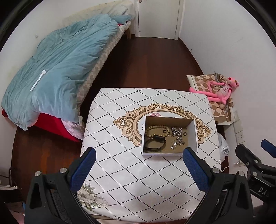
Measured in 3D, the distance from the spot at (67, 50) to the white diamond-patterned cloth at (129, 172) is 93.8 centimetres.
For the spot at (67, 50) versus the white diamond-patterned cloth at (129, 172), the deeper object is the spot at (67, 50).
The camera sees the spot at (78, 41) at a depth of 64.2 centimetres.
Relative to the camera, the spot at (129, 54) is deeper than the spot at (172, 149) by 108.2 centimetres.
